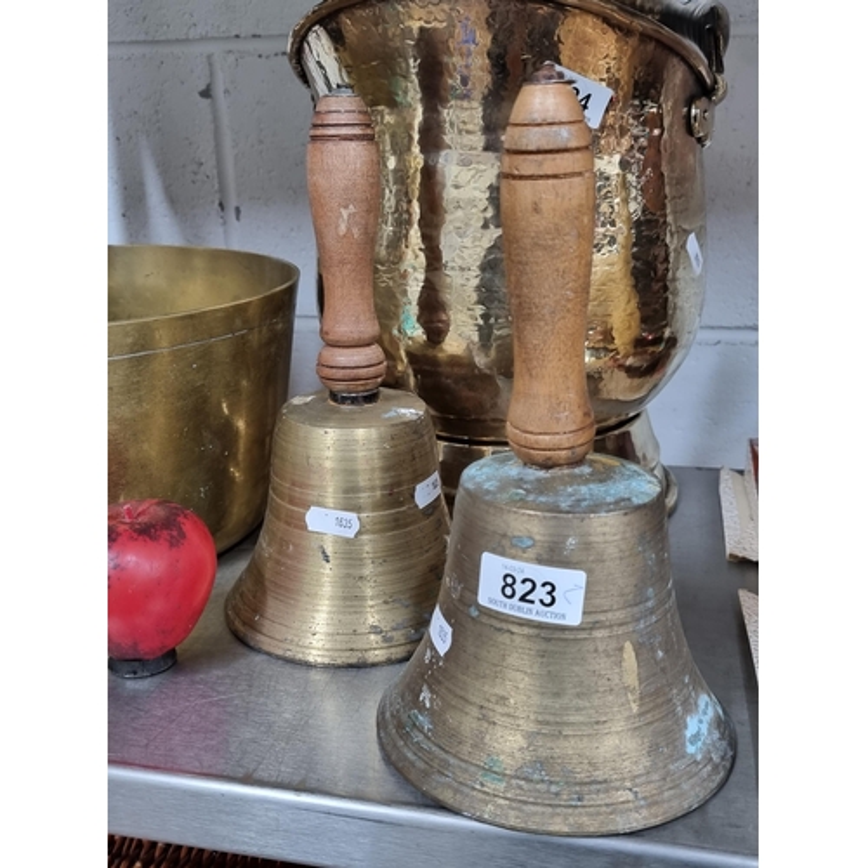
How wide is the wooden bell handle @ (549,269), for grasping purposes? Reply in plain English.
Looks like 2.7 cm.
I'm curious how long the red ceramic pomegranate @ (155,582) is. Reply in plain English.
It's 7.4 cm long.
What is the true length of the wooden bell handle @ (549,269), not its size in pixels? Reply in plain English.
13.6 cm, roughly.
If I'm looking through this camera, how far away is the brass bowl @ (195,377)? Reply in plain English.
72.2 cm from the camera.
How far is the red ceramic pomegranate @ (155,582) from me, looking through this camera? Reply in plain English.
The depth is 63.8 cm.
